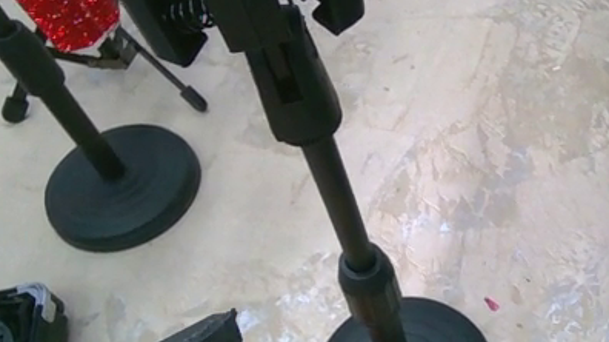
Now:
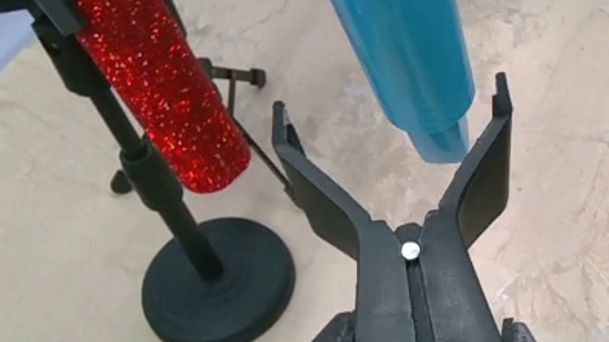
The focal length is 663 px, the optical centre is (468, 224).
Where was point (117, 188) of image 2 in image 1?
[10, 118]
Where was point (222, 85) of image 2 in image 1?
hidden
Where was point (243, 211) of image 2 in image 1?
[144, 118]
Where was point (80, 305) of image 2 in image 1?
out of view
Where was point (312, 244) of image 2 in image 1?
[215, 141]
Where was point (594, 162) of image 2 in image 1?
[481, 35]
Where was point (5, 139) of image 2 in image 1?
out of view
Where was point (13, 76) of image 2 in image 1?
out of view
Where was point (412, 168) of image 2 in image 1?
hidden
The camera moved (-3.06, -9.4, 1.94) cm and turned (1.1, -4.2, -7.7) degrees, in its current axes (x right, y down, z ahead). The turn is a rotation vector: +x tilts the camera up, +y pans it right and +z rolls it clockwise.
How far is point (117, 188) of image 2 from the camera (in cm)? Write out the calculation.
In image 1: (10, 118)
Lens distortion: too large to triangulate
Depth by eye ≈ 53.9 cm
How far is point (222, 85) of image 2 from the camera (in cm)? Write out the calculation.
In image 1: hidden, so can't triangulate
Depth by eye ≈ 61.8 cm
